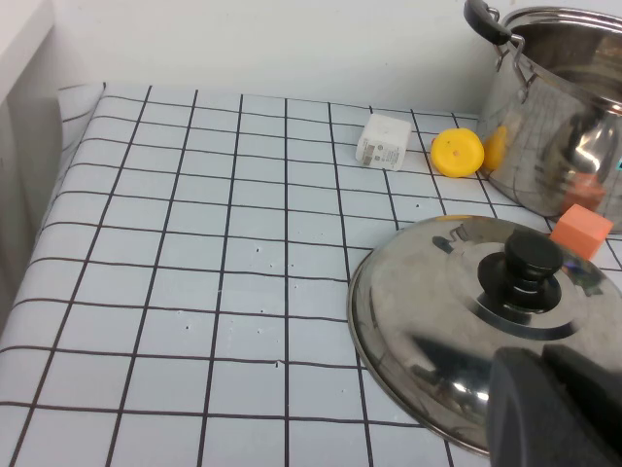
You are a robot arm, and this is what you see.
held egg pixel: can't see any held egg
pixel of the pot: (554, 127)
